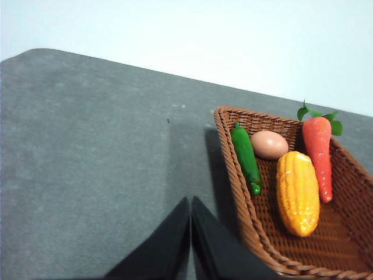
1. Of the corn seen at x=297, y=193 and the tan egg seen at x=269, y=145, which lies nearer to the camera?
The corn
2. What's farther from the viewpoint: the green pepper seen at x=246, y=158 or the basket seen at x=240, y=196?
The green pepper
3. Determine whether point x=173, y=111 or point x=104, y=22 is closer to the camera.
Point x=173, y=111
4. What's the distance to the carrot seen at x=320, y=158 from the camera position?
38.4 cm
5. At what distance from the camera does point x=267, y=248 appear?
20.3 cm
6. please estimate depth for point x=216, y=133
49.0 cm
